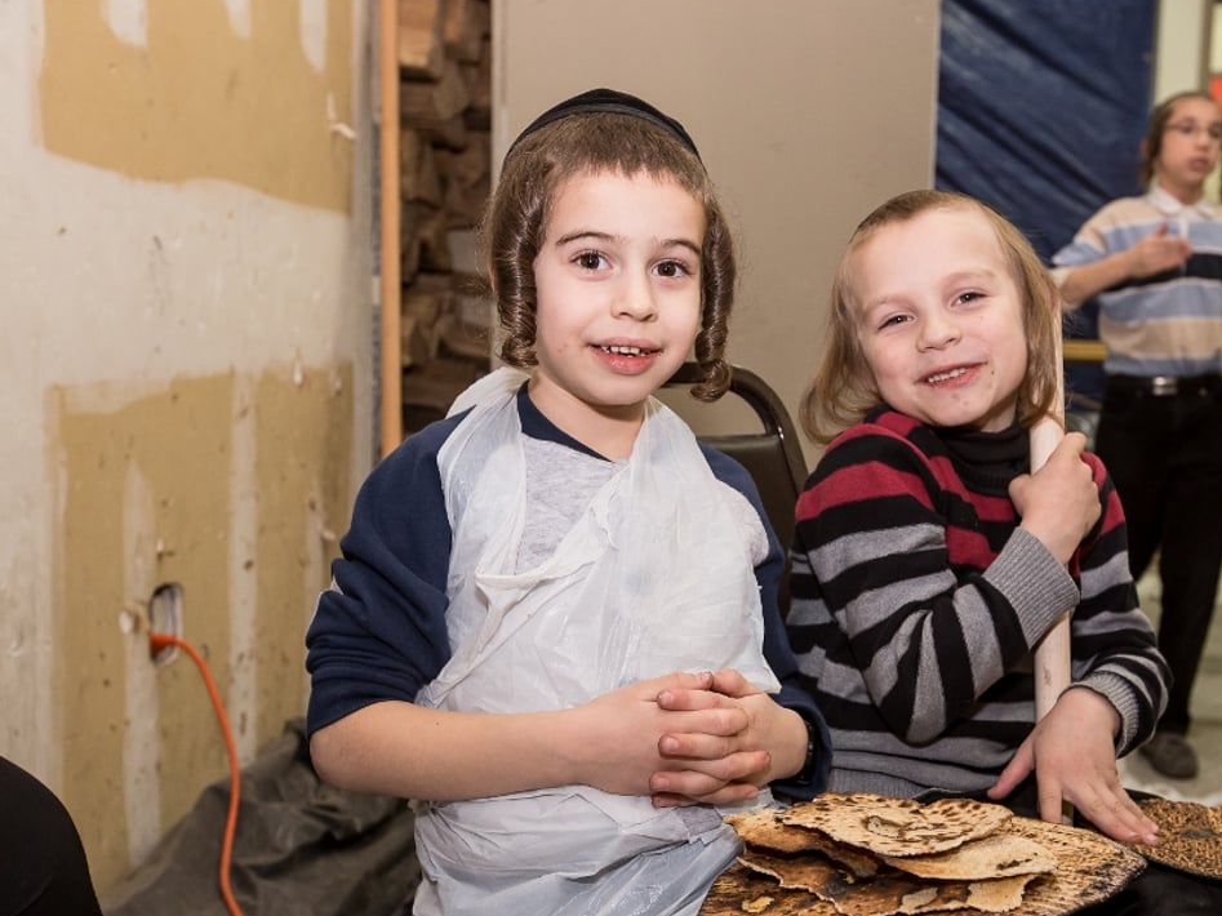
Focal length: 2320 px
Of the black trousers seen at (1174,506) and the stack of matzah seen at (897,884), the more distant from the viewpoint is the black trousers.
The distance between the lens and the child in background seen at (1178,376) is 4.2m.
